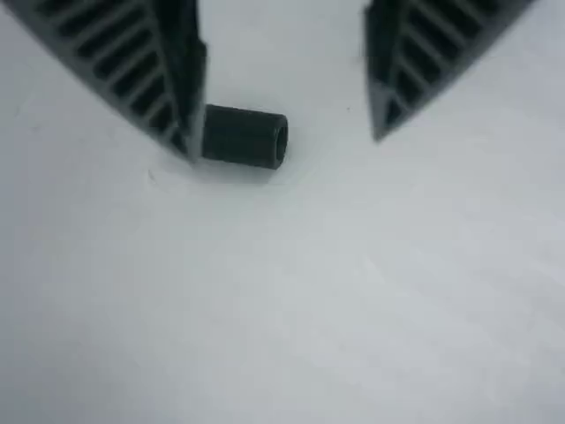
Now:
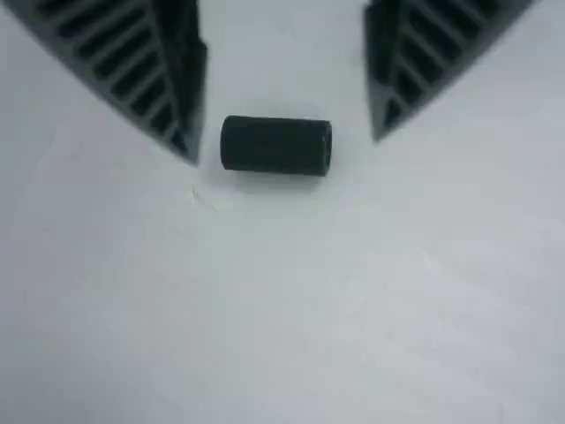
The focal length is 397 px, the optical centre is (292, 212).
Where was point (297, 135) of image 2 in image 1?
moved
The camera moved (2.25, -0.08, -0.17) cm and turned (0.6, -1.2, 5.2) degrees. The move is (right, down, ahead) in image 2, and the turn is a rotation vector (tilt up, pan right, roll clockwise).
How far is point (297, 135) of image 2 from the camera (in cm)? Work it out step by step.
Same point in image 1: it moved, so can't triangulate
Depth ≈ 19.9 cm
